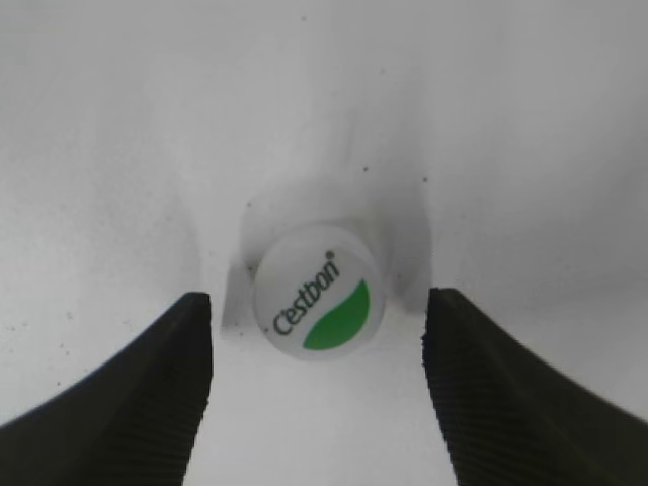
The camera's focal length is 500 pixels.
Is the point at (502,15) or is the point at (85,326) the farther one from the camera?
Of the point at (502,15) and the point at (85,326), the camera is farther from the point at (85,326).

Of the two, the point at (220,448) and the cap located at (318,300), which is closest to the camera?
Comparing how far the point at (220,448) and the cap located at (318,300) are from the camera, the nearer is the cap located at (318,300).

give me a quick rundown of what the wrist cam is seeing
A white cap with Cestbon lettering and a green leaf-like patch sits on a pale, speckled surface. Two dark gripper fingers come in from the lower left and lower right, on either side of it. The rest of the surface looks empty apart from small dark specks and soft shadows.

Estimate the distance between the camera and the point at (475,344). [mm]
The z-distance from the camera to the point at (475,344) is 91 millimeters.

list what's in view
white and green Cestbon cap, two dark gripper fingers, pale speckled surface

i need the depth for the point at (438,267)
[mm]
The camera is separated from the point at (438,267) by 119 millimeters.

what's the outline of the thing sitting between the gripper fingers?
It's round, like a disc seen from above.

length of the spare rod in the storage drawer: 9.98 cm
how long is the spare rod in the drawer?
9.98 cm

